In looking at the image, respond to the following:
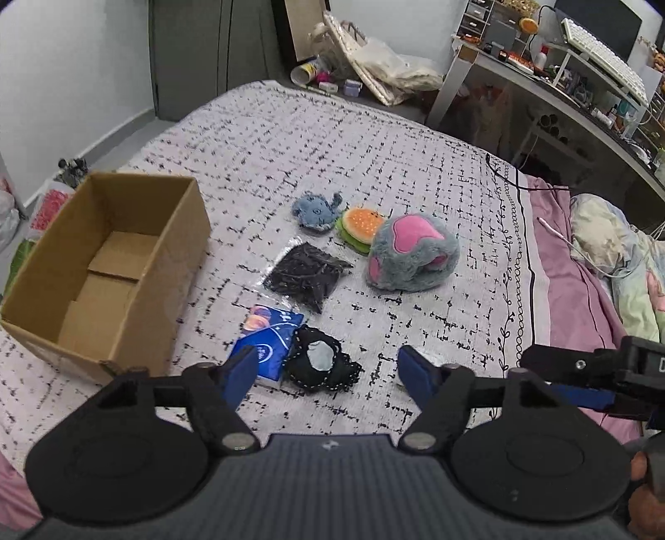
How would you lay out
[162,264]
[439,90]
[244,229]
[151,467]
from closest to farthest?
[151,467] < [162,264] < [244,229] < [439,90]

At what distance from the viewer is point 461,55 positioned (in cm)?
49.8

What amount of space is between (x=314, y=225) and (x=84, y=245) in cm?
28.9

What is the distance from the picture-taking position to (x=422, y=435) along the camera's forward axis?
6.2 centimetres

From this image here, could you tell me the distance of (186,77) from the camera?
1186 millimetres

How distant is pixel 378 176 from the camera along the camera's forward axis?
0.47m

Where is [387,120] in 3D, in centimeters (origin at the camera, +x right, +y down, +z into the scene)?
(12.6, -34.6, 61.0)

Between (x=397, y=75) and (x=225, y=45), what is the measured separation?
0.84 meters

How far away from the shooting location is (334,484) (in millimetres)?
48

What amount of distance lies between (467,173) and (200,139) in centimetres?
49.3

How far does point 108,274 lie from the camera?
29.5 cm

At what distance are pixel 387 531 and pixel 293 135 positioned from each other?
0.57 meters

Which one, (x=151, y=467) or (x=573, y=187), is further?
(x=573, y=187)

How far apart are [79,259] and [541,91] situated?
90.3 cm

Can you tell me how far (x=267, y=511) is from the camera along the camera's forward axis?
0.133 ft

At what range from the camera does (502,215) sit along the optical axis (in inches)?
18.82

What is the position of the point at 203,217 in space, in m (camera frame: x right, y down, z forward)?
(-0.134, -0.064, 0.306)

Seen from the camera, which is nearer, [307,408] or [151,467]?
[151,467]

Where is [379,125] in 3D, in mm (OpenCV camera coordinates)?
(105, -321, 590)

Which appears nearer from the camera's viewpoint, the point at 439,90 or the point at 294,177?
the point at 294,177

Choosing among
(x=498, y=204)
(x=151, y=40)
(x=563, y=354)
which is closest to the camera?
(x=563, y=354)

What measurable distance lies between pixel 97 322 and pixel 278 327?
205 mm

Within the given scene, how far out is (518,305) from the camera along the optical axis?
0.36 m
